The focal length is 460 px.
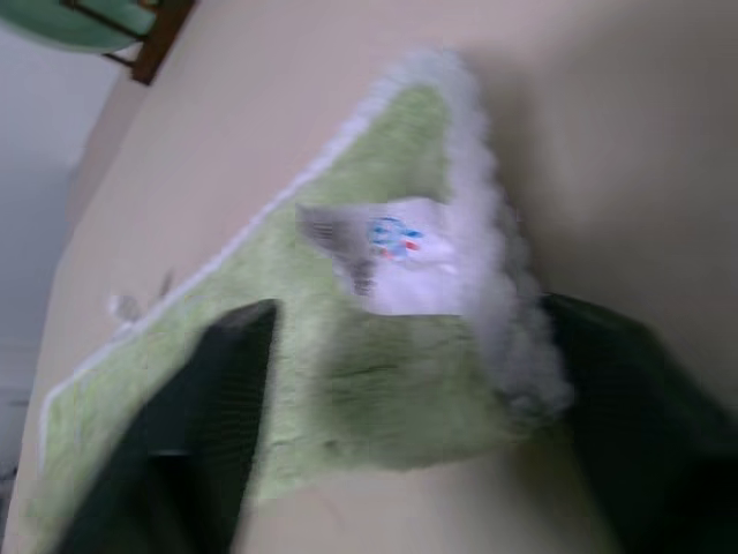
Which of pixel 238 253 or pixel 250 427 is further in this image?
pixel 238 253

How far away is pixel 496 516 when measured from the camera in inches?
3.55

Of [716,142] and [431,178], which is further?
[431,178]

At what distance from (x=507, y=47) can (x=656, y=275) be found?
0.224 feet

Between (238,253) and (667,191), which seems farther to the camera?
(238,253)

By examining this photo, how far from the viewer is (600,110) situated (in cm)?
9.8

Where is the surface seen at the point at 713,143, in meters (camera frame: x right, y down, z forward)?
(0.065, -0.024, 0.083)

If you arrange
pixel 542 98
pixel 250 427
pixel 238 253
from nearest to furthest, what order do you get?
pixel 250 427 → pixel 542 98 → pixel 238 253

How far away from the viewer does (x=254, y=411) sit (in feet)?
0.269

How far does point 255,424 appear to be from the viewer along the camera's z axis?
0.272 feet

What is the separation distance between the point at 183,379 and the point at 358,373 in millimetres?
48

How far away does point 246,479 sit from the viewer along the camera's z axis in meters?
0.080

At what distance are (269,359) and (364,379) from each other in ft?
0.087

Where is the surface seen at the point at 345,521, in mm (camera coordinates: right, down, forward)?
(-5, 64, 118)

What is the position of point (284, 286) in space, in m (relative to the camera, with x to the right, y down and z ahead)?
(-0.024, 0.003, 0.141)

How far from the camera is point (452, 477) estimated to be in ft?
0.317

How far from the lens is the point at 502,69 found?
0.114 meters

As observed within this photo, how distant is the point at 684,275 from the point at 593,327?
0.021 m

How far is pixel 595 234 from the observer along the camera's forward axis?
9.2cm

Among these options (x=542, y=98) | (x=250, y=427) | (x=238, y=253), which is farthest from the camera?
(x=238, y=253)

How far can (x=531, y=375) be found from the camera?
0.081 meters

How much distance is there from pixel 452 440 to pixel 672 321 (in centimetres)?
4.6

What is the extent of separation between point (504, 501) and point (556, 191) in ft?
0.214
